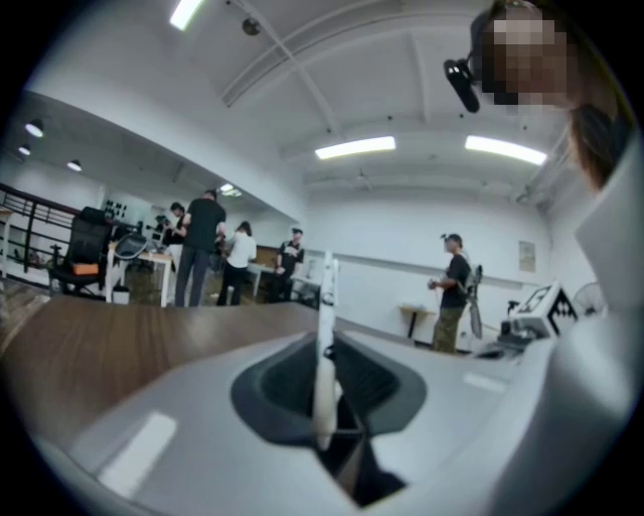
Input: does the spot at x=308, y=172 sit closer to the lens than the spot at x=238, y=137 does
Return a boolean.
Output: false
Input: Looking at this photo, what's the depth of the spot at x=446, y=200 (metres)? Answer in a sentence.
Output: The z-distance from the camera to the spot at x=446, y=200 is 2.39 m.
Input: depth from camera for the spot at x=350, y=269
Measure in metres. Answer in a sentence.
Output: In camera coordinates, the spot at x=350, y=269 has a depth of 3.22 m.
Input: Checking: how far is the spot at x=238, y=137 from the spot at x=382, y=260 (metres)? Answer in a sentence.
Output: From the spot at x=238, y=137 to the spot at x=382, y=260 it is 3.58 m.
